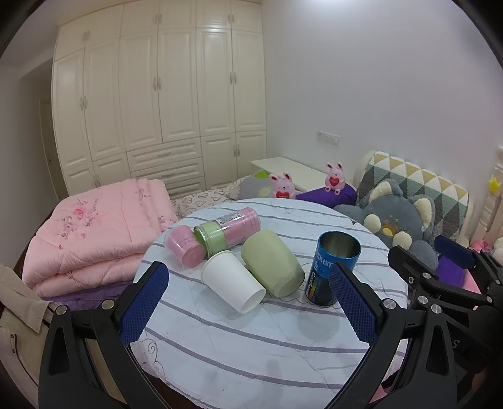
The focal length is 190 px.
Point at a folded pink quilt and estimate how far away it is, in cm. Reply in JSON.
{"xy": [94, 232], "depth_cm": 70.8}
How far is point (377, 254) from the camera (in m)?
0.351
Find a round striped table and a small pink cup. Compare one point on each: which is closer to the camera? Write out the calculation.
Round striped table: at (251, 340), depth ≈ 22.5 cm
Small pink cup: at (185, 247), depth ≈ 34.3 cm
Compare the depths: 22.5 < 34.3
Answer: round striped table
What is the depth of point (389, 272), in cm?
30.1
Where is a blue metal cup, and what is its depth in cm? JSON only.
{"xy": [323, 261], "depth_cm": 23.8}
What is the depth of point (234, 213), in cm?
41.2
